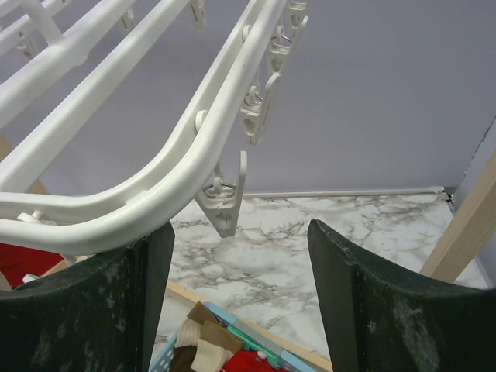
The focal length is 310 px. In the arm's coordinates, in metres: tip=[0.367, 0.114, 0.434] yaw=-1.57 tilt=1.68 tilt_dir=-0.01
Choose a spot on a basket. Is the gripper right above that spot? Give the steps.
Basket: at (226, 319)
Where the gripper would land: (238, 228)
Gap right in the image ≈ -0.064 m
Gap up in the image ≈ 0.098 m, after correcting for the viewing angle (in raw pixels, the point is below the landing spot)
Image right, in the arm's axes = (cos(yaw), sin(yaw)) = (cos(-1.57), sin(-1.57)) = (0.001, -1.000)
Image up, in the arm's axes = (-sin(yaw), cos(yaw)) = (1.000, 0.001)
Move = gap right * image right + gap up * image up = -0.064 * (0.001, -1.000) + 0.098 * (1.000, 0.001) = (0.098, 0.064) m
Goal = tip + move = (0.367, 0.114) + (0.098, 0.064) = (0.465, 0.178) m
Distance to move = sqrt(0.098^2 + 0.064^2) = 0.117 m
Lined up (within 0.02 m)? 0.117 >= 0.02, so no
